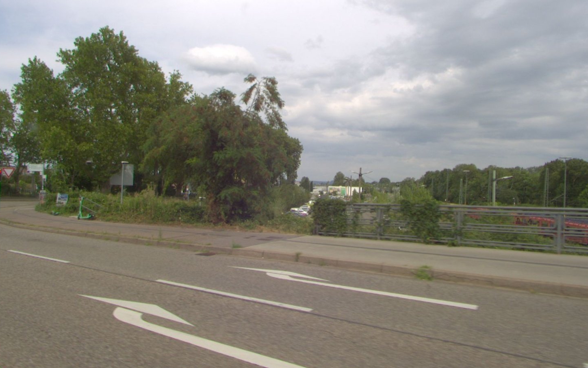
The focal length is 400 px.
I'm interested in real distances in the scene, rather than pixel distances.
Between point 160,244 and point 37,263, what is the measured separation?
12.5 ft

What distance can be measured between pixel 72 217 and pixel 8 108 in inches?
2144

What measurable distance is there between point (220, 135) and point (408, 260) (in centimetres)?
754

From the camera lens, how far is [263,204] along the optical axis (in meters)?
15.8

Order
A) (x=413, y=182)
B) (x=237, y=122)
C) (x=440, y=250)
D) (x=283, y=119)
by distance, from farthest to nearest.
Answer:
(x=413, y=182), (x=283, y=119), (x=237, y=122), (x=440, y=250)

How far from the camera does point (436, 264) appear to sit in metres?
8.24

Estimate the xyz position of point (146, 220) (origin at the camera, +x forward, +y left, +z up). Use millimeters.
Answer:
(18252, 6817, -1620)

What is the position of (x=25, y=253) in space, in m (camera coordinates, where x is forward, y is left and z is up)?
(9.73, 6.71, -1.65)

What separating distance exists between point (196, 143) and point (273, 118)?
3659mm

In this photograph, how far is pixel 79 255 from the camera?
31.4 ft

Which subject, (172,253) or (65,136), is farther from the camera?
(65,136)

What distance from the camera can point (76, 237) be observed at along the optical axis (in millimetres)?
13706

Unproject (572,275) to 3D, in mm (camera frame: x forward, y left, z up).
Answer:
(7266, -4957, -1571)

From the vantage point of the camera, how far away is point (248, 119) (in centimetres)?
1565

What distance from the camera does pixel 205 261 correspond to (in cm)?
923

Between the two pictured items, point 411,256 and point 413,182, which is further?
point 413,182

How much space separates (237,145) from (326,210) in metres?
3.86

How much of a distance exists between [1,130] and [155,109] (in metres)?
28.4

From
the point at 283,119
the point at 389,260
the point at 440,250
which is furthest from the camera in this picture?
the point at 283,119

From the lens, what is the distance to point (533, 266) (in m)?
8.16

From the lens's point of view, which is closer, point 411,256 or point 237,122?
point 411,256

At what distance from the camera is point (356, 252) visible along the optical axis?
9.68 m

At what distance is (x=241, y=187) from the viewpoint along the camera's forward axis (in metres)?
16.1
